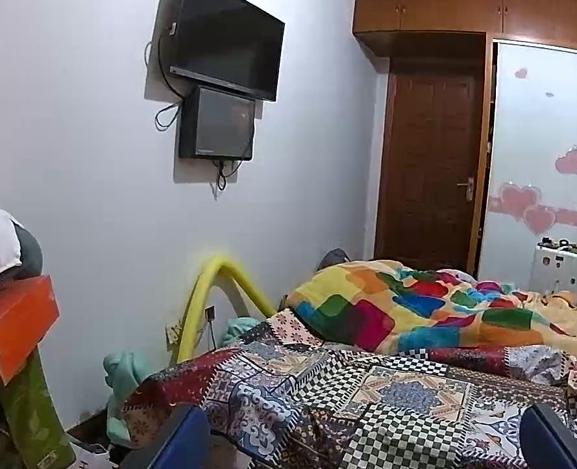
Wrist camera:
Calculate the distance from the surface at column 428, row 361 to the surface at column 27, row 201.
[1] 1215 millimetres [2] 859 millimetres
[1]
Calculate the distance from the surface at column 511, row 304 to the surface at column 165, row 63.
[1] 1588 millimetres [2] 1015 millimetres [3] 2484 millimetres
[1]
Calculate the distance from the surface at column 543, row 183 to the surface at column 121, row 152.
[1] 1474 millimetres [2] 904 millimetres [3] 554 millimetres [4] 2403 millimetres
[4]
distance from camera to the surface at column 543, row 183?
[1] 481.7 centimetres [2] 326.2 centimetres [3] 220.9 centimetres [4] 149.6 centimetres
[3]
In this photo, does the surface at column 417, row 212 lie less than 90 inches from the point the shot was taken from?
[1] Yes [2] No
[2]
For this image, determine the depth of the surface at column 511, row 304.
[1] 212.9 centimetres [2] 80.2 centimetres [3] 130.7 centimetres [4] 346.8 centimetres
[3]
